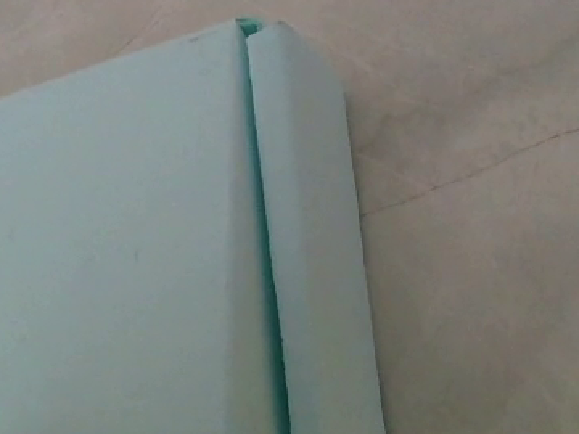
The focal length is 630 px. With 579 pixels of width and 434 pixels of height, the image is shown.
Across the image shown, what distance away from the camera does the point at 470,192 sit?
13.1 centimetres

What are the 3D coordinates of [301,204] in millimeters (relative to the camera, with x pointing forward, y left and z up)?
(101, -2, 2)

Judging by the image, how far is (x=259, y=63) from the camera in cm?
10.5

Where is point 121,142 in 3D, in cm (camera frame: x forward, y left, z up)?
(10.8, 2.9, 1.3)

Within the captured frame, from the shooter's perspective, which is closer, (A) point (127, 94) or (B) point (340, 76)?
(A) point (127, 94)

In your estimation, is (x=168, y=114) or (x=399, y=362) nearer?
(x=168, y=114)

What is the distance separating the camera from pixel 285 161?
101mm

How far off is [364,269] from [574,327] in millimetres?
42

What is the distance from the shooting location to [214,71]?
10.5 cm

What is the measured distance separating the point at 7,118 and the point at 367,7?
0.080 meters

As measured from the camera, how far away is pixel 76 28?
0.175m

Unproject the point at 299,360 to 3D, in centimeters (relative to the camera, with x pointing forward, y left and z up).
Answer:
(9.7, -0.2, -2.2)

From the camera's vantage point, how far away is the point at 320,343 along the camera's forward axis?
100mm

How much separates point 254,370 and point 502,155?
69 mm

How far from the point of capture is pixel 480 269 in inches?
5.07

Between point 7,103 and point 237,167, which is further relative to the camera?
point 7,103

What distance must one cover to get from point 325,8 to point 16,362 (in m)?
0.100

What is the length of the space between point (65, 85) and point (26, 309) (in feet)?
0.139

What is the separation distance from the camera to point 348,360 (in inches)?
4.45

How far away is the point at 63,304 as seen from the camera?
104 mm
